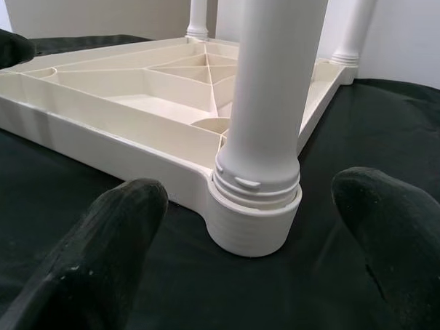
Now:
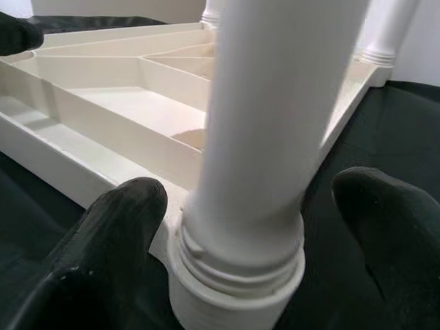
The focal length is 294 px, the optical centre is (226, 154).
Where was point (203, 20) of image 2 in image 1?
[188, 35]
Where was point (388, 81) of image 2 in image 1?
[355, 79]
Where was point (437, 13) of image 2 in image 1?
[389, 20]
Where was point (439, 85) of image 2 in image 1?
[397, 80]
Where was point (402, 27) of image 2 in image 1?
[362, 33]
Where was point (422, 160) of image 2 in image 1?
[387, 138]
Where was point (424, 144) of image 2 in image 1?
[388, 126]
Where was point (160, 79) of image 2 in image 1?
[164, 86]
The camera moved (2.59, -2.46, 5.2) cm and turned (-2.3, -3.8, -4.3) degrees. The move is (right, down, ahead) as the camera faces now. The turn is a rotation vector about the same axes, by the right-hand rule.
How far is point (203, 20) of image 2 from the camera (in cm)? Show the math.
In image 1: (188, 35)
Lens distortion: small
Corrected for the turn = (188, 35) rotated by (2.3, 3.8, 4.3) degrees = (217, 20)
Parallax in x = 217 - 203 = 14 px
Pixels from centre = 217 - 226 = -9 px
Depth = (focal length * move right - pixels from centre * move ahead) / parallax = (294 * 2.59 - (-9) * 5.2) / 14 = (761.46 - (-46.8)) / 14 = 808.26 / 14 = 57.7 cm
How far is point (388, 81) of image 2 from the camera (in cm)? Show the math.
In image 1: (355, 79)
Lens distortion: small
Corrected for the turn = (355, 79) rotated by (2.3, 3.8, 4.3) degrees = (387, 75)
Parallax in y = 75 - 81 = -6 px, too small to triangulate
Depth ≈ 51.4 cm
